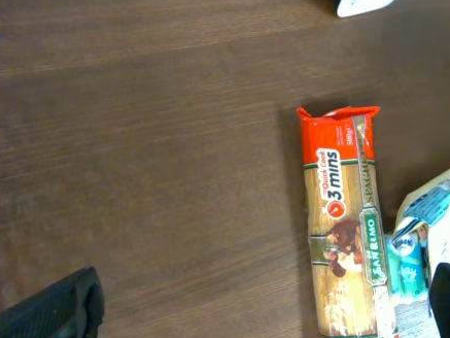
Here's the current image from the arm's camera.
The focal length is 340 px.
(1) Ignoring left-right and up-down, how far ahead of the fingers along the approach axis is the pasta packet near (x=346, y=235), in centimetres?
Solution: 21.4 cm.
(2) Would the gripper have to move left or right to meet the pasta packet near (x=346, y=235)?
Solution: Right.
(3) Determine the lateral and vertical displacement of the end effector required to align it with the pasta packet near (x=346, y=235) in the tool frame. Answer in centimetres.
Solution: 8.2 cm to the right and 14.9 cm down.
